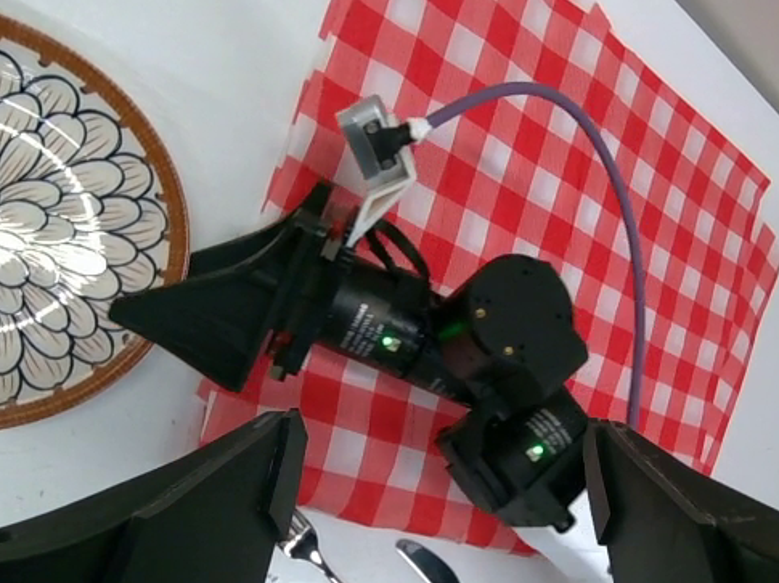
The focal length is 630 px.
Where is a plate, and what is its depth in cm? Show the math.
Pixel: (68, 201)
Endpoints: (69, 50), (69, 405)
Size in pixels = 405 - 50 = 355 px
True size ≈ 18.6 cm
Distance = focal length · true size / size in pixels = 630 · 18.6 / 355 = 33.0 cm
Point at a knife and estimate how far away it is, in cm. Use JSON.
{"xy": [431, 569], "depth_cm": 51.7}
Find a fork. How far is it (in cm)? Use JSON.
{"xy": [302, 542], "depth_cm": 45.1}
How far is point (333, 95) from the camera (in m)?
0.429
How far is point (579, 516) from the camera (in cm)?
36.6
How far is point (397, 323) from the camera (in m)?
0.348
